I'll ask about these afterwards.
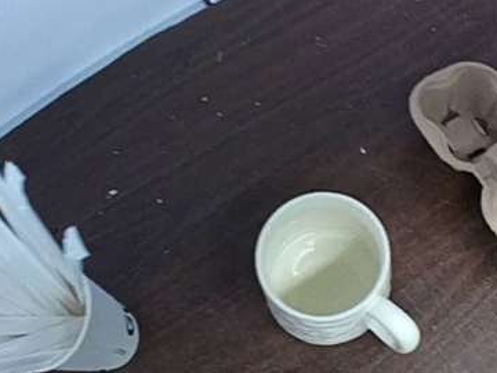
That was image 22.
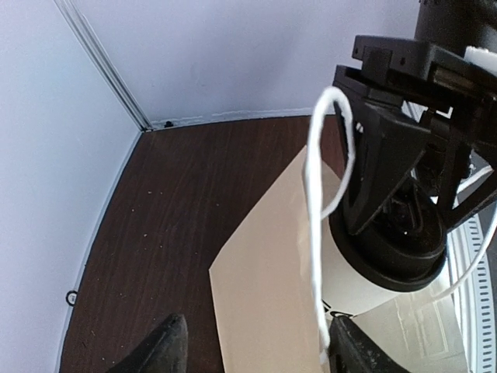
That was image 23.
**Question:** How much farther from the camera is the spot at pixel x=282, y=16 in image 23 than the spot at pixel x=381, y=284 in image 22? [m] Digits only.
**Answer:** 0.171

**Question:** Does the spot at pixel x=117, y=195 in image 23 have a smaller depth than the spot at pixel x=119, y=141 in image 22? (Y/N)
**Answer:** N

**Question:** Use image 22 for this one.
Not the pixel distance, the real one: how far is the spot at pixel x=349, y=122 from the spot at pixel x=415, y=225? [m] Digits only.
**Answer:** 0.123

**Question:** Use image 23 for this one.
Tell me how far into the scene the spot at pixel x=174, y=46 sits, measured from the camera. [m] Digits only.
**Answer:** 0.543

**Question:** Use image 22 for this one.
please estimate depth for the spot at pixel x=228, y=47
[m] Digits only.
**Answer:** 0.521

